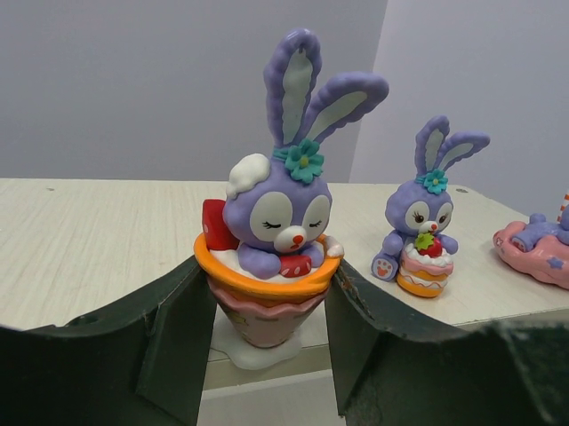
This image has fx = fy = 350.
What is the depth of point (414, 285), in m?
0.180
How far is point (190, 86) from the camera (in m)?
0.502
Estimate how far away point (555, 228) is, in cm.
21.3
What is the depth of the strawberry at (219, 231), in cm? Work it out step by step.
Physical span ≈ 1.8 cm
Opposite edges: (212, 199), (224, 249)
Span in the image = √((224 − 212)² + (249 − 199)²) = 51 px
Distance = focal length × physical span ÷ span in the image = 350 × 1.8 ÷ 51 = 12.4 cm
